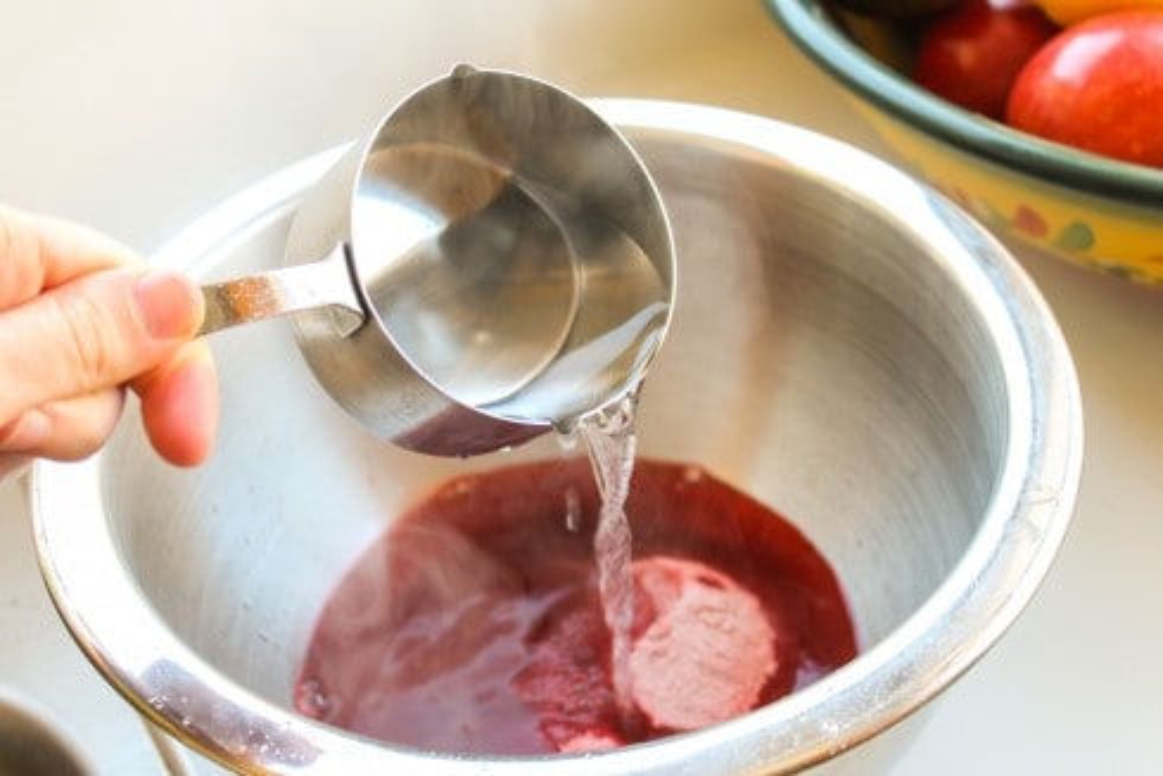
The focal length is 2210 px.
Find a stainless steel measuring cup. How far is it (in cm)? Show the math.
Pixel: (475, 266)
Opposite edges: (205, 328), (661, 205)
Size in pixels = √((661 - 205)² + (328 - 205)²) = 472 px
Real size ≈ 11.8 cm
Depth = focal length × real size / size in pixels = 2210 × 11.8 / 472 = 55.2 cm
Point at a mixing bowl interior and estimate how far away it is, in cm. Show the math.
Pixel: (729, 392)
Opposite edges: (117, 528), (986, 328)
Size in pixels = √((986 - 117)² + (528 - 328)²) = 892 px
Real size ≈ 23.8 cm
Depth = focal length × real size / size in pixels = 2210 × 23.8 / 892 = 59.0 cm
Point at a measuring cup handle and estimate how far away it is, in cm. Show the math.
Pixel: (286, 295)
Opposite edges: (207, 304), (354, 288)
Size in pixels = √((354 - 207)² + (304 - 288)²) = 148 px
Real size ≈ 3.3 cm
Depth = focal length × real size / size in pixels = 2210 × 3.3 / 148 = 49.3 cm
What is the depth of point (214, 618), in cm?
54.9
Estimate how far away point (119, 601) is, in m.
0.477
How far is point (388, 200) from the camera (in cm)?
53.7
